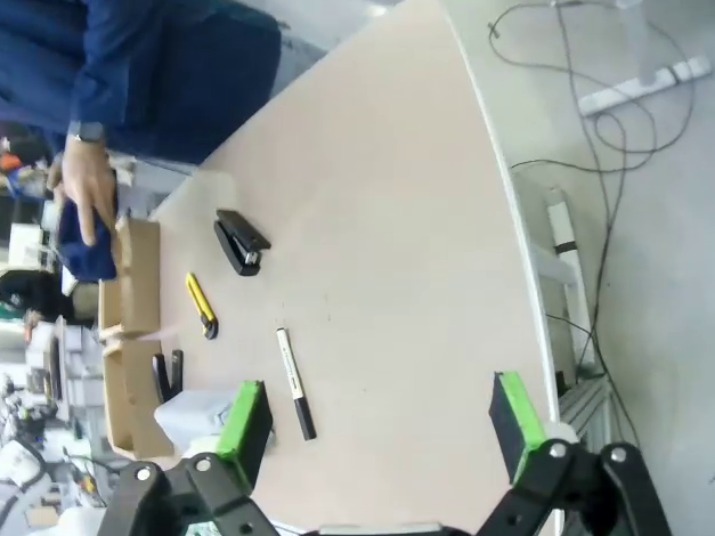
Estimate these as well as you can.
Figure out whether the point at column 291, row 376 or the point at column 624, row 188 is nearer the camera. Return JSON.
=> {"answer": "point at column 291, row 376"}
If I'm looking through this camera, how far away is the point at column 232, row 18? I need it in cm. Return JSON.
=> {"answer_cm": 56.5}
For this image, is the point at column 592, row 308 less than 50 cm away from the camera? Return JSON.
=> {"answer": false}
What's the camera's distance to the point at column 358, row 367? I need it in cm. Return JSON.
=> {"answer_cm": 41.1}
how far is it the point at column 358, row 367 to the point at column 232, row 18
I need it in cm. Return JSON.
=> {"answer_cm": 57.1}
Check which of the point at column 688, row 403 and the point at column 477, row 511 is farther from the camera. Return JSON.
=> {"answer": "point at column 688, row 403"}
Find the distance between the point at column 592, row 308 and the point at column 477, row 511. I need it in cm. Return JSON.
=> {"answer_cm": 90.3}
